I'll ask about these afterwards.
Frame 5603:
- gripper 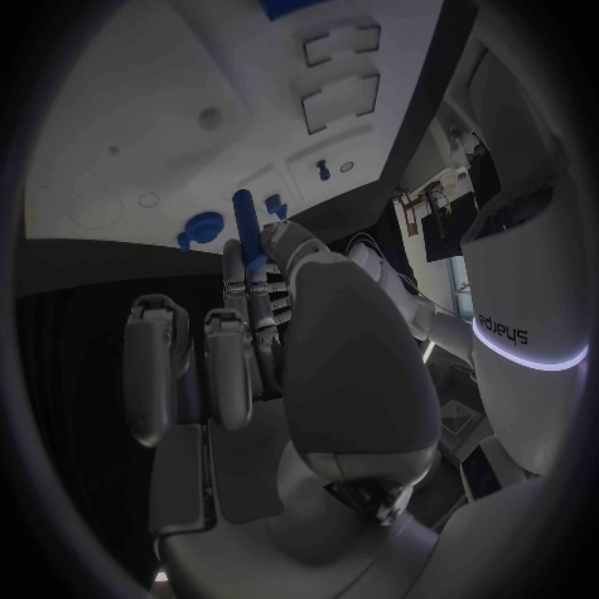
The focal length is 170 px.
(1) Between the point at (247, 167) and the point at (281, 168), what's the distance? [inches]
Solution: Around 1.7 inches.
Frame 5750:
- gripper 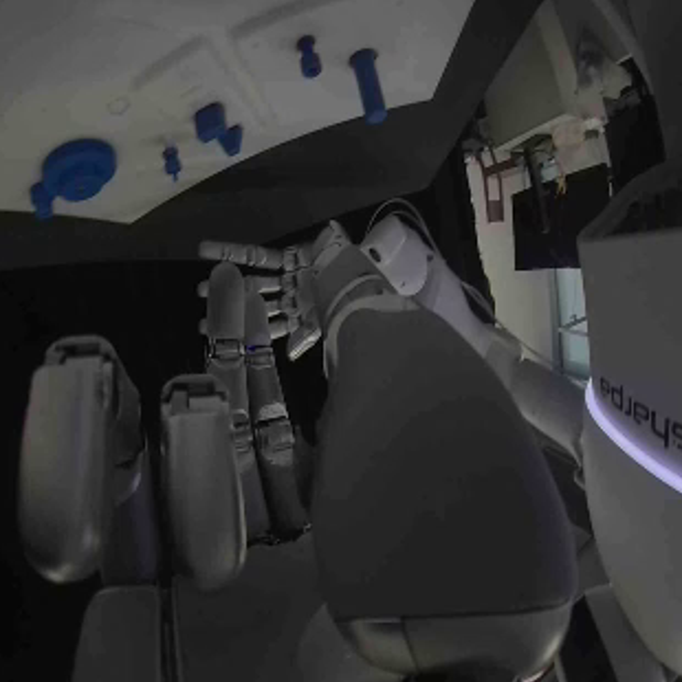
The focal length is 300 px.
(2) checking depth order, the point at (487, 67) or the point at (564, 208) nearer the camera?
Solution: The point at (487, 67).
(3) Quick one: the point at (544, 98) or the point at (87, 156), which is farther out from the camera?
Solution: the point at (544, 98)
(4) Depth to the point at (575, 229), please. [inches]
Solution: Somewhere near 37.6 inches.
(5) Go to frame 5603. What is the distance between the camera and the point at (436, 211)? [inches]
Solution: About 35.9 inches from the camera.
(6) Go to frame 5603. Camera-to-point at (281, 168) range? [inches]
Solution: Estimated at 7.2 inches.
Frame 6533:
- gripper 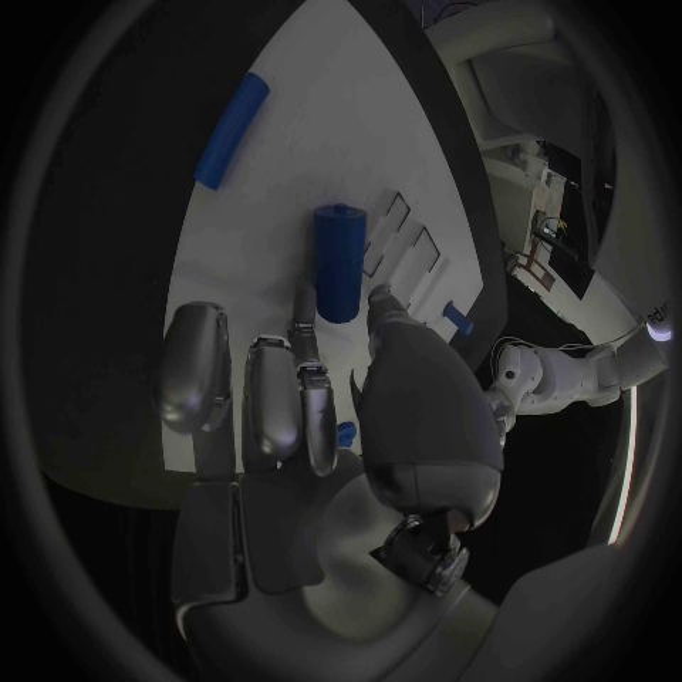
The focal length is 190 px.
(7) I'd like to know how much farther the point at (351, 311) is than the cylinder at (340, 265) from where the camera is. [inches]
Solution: That's about 0.8 inches.
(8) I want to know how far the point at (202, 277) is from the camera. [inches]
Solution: It's 3.9 inches away.
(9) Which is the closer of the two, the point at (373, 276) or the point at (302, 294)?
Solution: The point at (302, 294) is closer to the camera.
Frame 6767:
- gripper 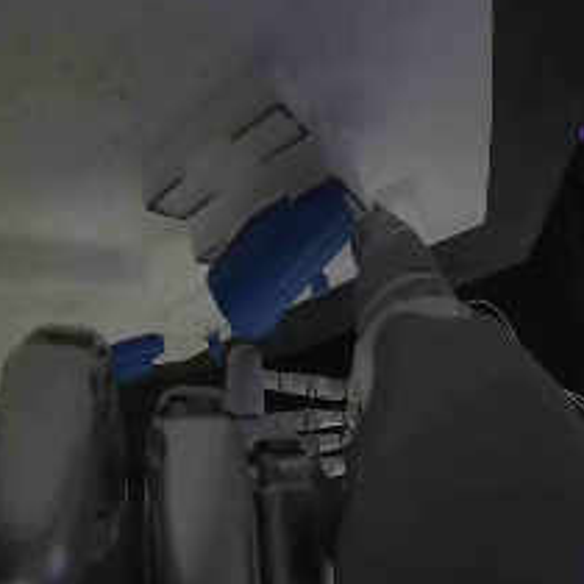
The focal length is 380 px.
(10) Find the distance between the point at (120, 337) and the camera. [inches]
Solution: Looks like 10.9 inches.
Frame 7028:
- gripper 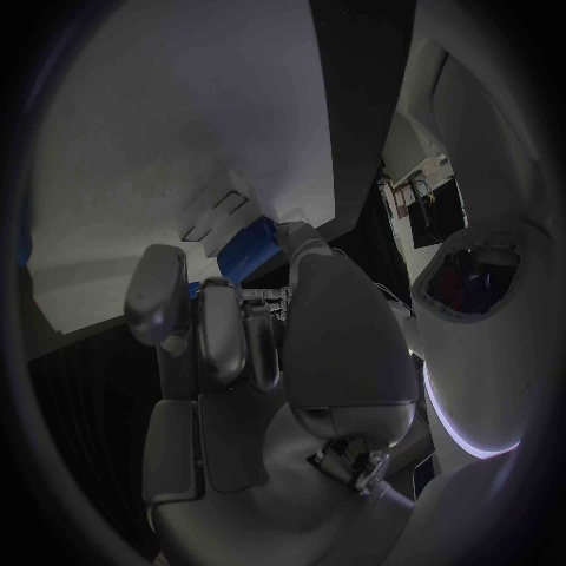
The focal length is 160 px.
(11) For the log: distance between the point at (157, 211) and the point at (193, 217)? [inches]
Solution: Best guess: 1.0 inches.
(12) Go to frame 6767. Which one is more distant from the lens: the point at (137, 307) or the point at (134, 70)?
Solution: Probably the point at (137, 307).
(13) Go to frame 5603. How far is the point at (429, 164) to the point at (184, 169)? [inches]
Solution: Just about 50.5 inches.
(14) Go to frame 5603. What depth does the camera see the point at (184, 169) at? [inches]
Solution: Estimated at 4.7 inches.
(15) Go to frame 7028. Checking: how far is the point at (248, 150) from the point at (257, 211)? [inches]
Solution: Roughly 1.6 inches.
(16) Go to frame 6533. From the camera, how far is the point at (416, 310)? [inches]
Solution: Maybe 8.2 inches.
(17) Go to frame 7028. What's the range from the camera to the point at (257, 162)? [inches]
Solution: Maybe 3.5 inches.
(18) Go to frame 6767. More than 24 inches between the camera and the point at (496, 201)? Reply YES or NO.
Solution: NO
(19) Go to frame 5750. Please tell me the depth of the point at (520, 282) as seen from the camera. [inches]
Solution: Around 102.8 inches.
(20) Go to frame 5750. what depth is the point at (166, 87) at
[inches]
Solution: The camera is 5.7 inches from the point at (166, 87).
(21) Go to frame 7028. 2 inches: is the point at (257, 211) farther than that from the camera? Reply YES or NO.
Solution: YES
